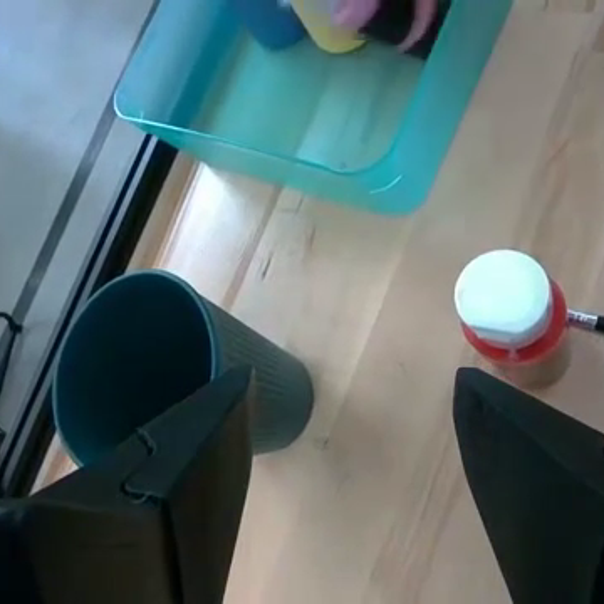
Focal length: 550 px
### If a cloth is pulled across the picture starting from the left edge, which gets covered first: the red bottle at x=510, y=306 or the dark cup at x=145, y=363?
the dark cup

### Suppose the red bottle at x=510, y=306 was the goal and the gripper had been traveling to the left as the camera sees it. Has it overshot or stopped short?
overshot

